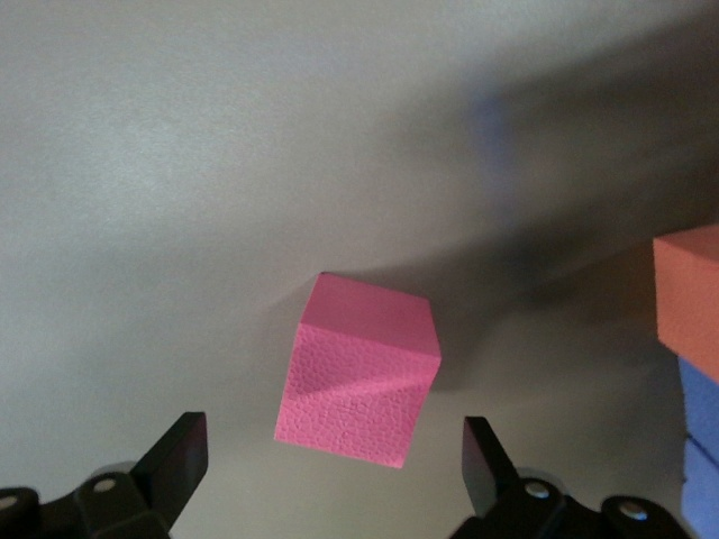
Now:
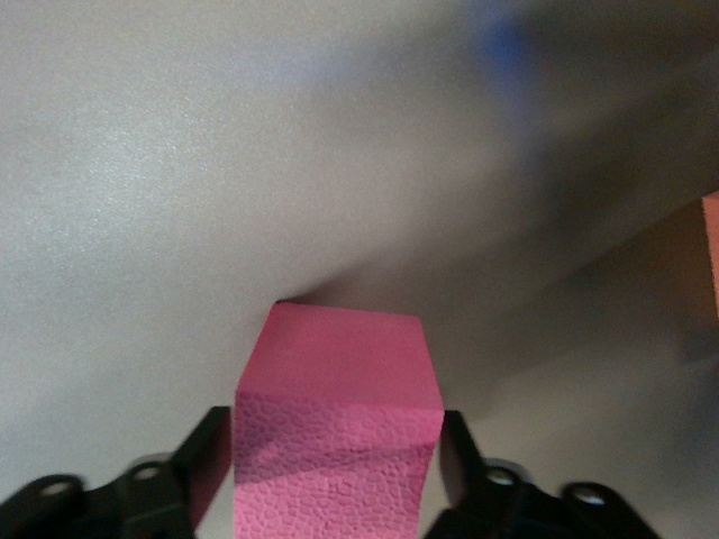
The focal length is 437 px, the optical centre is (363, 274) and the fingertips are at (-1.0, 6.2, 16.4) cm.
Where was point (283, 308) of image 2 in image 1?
[328, 277]
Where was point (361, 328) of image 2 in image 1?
[385, 299]
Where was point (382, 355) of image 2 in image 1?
[399, 317]
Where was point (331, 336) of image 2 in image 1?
[363, 302]
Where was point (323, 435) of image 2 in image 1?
[353, 364]
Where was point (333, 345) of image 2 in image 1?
[364, 307]
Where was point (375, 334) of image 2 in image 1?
[395, 304]
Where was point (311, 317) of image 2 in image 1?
[349, 286]
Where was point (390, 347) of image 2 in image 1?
[405, 315]
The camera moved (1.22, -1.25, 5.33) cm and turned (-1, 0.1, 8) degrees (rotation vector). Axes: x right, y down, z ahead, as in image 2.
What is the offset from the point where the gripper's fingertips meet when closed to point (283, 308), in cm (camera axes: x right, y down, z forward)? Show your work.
Same point in image 1: (328, 277)
Lens distortion: small
Without the rotation = (328, 277) rotated by (1, -0.1, -8) degrees = (327, 274)
Parallax in x = 327 - 283 = 44 px
Pixels from centre = 327 - 363 = -36 px
Depth = (focal length * move right - pixels from centre * move ahead) / parallax = (437 * 1.22 - (-36) * 5.33) / 44 = (533.14 - (-191.88)) / 44 = 725.02 / 44 = 16.5 cm
Right of the camera = (x - centre x) * depth / focal length = (283 - 363) * 16.5 / 437 = -3.0 cm
Down from the camera = (y - centre y) * depth / focal length = (308 - 274) * 16.5 / 437 = 1.3 cm
From the fingertips = (right, down, depth) - fingertips = (-3.0, 1.3, 16.5) - (-1.0, 6.2, 16.4) = (-2.0, -4.9, 0.1) cm
Would closing now pinch that exact spot? no
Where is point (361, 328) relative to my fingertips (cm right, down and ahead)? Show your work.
Same point in image 1: (385, 299)
Lens distortion: small
Without the rotation = (385, 299) rotated by (1, -0.1, -8) degrees = (387, 288)
Parallax in y = 288 - 328 = -40 px
Pixels from centre = 288 - 274 = 14 px
Depth = (focal length * move down - pixels from centre * move ahead) / parallax = (437 * (-1.25) - 14 * 5.33) / (-40) = (-546.25 - 74.62) / (-40) = -620.87 / (-40) = 15.5 cm
Right of the camera = (x - centre x) * depth / focal length = (361 - 363) * 15.5 / 437 = -0.1 cm
Down from the camera = (y - centre y) * depth / focal length = (328 - 274) * 15.5 / 437 = 1.9 cm
From the fingertips = (right, down, depth) - fingertips = (-0.1, 1.9, 15.5) - (-1.0, 6.2, 16.4) = (0.9, -4.3, -0.9) cm
Would closing now pinch that exact spot? no
